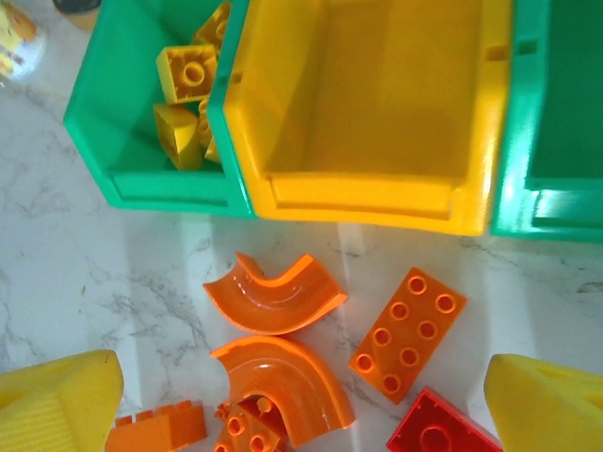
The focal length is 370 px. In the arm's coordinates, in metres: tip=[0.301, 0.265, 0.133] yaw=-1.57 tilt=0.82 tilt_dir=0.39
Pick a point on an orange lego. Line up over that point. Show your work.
Orange lego: at (411, 327)
Spot straight below the gripper: (383, 361)
Offset right in the image ≈ 0.015 m
Offset up in the image ≈ 0.016 m
Image right, in the arm's axes = (cos(yaw), sin(yaw)) = (cos(-1.57), sin(-1.57)) = (0.001, -1.000)
Image up, in the arm's axes = (-sin(yaw), cos(yaw)) = (1.000, 0.001)
Move = offset right × image right + offset up × image up = 0.015 × (0.001, -1.000) + 0.016 × (1.000, 0.001) = (0.016, -0.015) m
Goal = tip + move = (0.301, 0.265) + (0.016, -0.015) = (0.317, 0.250) m
Distance to move = √(0.016² + (-0.015)²) = 0.022 m
Lined up already (within 0.02 m)? 0.022 ≥ 0.02, so no
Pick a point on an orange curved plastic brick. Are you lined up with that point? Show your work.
Orange curved plastic brick: at (279, 305)
Spot straight below the gripper: (383, 361)
Offset right in the image ≈ -0.058 m
Offset up in the image ≈ 0.030 m
Image right, in the arm's axes = (cos(yaw), sin(yaw)) = (cos(-1.57), sin(-1.57)) = (0.001, -1.000)
Image up, in the arm's axes = (-sin(yaw), cos(yaw)) = (1.000, 0.001)
Move = offset right × image right + offset up × image up = -0.058 × (0.001, -1.000) + 0.030 × (1.000, 0.001) = (0.030, 0.058) m
Goal = tip + move = (0.301, 0.265) + (0.030, 0.058) = (0.331, 0.323) m
Distance to move = √(0.030² + 0.058²) = 0.065 m
Lined up (within 0.02 m)? 0.065 ≥ 0.02, so no
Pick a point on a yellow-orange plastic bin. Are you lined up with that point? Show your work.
Yellow-orange plastic bin: at (365, 105)
Spot straight below the gripper: (383, 361)
Offset right in the image ≈ -0.003 m
Offset up in the image ≈ 0.153 m
Image right, in the arm's axes = (cos(yaw), sin(yaw)) = (cos(-1.57), sin(-1.57)) = (0.001, -1.000)
Image up, in the arm's axes = (-sin(yaw), cos(yaw)) = (1.000, 0.001)
Move = offset right × image right + offset up × image up = -0.003 × (0.001, -1.000) + 0.153 × (1.000, 0.001) = (0.153, 0.003) m
Goal = tip + move = (0.301, 0.265) + (0.153, 0.003) = (0.454, 0.268) m
Distance to move = √(0.153² + 0.003²) = 0.153 m
Lined up (within 0.02 m)? 0.153 ≥ 0.02, so no
